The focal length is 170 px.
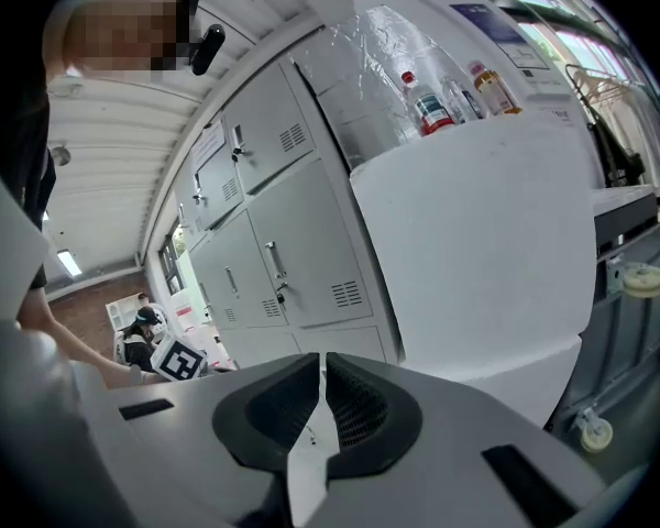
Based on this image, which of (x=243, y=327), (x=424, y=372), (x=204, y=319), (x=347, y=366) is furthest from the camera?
(x=204, y=319)

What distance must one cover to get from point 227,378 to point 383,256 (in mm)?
316

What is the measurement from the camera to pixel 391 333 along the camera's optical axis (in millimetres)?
399

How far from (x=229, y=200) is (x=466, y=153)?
26.25 inches

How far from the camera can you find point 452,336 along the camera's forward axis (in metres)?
0.295

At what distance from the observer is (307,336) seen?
51.3 cm

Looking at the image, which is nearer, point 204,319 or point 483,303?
point 483,303

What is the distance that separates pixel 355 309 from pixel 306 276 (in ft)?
0.527

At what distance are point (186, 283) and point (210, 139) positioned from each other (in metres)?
2.395

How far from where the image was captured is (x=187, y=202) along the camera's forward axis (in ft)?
2.114

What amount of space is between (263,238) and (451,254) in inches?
19.05

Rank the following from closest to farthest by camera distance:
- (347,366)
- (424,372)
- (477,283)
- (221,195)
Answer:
(347,366) → (477,283) → (424,372) → (221,195)

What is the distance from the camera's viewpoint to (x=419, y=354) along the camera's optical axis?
1.103 ft

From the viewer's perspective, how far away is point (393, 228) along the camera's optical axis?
0.304 metres

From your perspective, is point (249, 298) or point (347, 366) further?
point (249, 298)

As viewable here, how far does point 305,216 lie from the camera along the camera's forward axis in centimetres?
41.9

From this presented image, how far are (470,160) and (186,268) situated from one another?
9.392 feet

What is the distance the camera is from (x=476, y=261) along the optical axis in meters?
0.250

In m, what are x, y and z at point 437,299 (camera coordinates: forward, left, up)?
(0.297, -0.216, -0.071)

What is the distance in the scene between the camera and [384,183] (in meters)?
0.288

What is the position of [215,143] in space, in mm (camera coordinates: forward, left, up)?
(486, 441, 467)

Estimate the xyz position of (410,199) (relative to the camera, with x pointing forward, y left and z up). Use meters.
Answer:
(0.277, -0.147, 0.118)

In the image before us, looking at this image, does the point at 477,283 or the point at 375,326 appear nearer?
the point at 477,283
